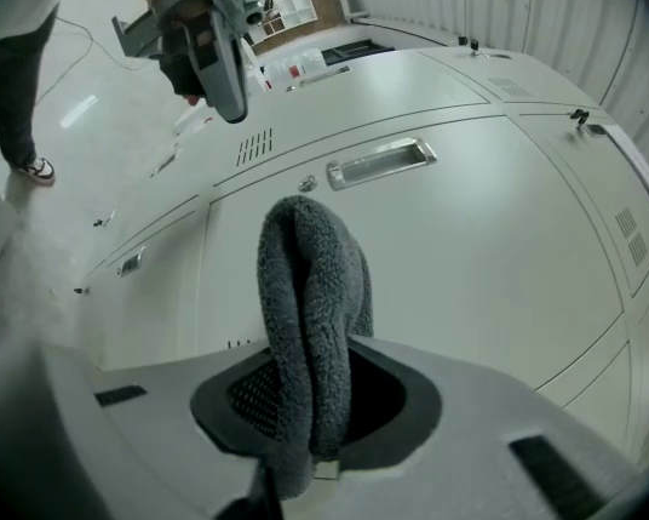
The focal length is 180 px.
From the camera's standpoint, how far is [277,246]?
77 millimetres

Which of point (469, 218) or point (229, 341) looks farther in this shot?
point (229, 341)

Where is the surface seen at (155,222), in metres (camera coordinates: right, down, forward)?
(-0.313, -0.064, 0.258)

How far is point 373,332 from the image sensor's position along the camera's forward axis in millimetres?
120

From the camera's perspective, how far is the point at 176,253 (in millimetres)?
204

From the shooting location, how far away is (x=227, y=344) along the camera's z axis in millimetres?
142

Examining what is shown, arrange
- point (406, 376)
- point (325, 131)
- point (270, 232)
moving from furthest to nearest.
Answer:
point (325, 131) → point (270, 232) → point (406, 376)

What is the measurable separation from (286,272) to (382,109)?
244mm

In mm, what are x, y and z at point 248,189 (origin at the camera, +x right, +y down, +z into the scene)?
(-91, -84, 199)

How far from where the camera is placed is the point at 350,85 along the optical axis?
0.227 metres

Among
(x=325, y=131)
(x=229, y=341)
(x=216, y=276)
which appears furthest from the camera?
(x=325, y=131)

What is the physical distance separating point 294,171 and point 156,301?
0.247 meters

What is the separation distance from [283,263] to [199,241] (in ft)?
0.603

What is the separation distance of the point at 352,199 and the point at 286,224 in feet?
0.310

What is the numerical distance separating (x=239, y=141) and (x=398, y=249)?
11.89 inches

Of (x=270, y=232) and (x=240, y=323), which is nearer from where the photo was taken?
(x=270, y=232)

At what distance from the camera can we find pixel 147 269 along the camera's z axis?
0.220 m

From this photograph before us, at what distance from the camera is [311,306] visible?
0.071 m

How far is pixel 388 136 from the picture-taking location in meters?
0.169

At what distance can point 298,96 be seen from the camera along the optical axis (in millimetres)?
256

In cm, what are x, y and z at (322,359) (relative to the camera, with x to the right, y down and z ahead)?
(0.0, 3.9, 6.8)

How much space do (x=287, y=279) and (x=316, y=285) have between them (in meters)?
0.013

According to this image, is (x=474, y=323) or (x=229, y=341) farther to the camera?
(x=229, y=341)
